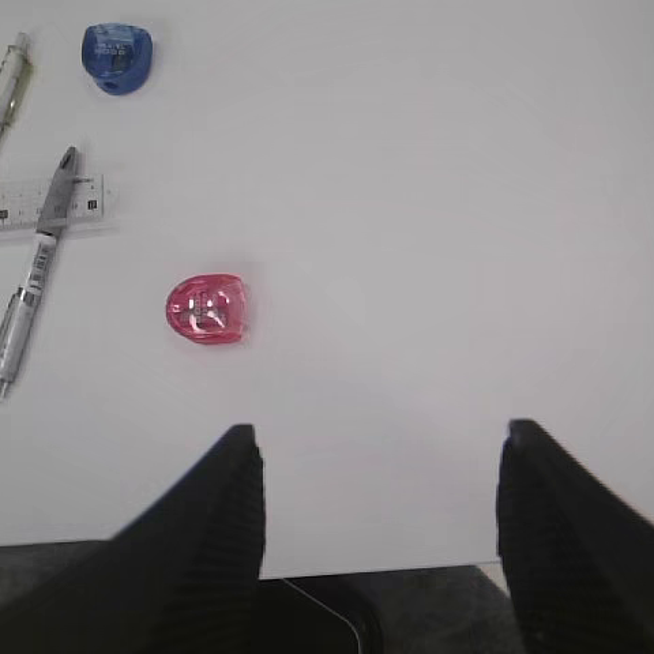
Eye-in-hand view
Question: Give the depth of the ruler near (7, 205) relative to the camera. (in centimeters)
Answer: 38.1

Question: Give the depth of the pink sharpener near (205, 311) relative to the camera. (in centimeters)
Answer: 36.0

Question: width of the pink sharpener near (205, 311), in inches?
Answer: 1.6

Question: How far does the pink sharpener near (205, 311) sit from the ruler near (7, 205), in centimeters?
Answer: 13.2

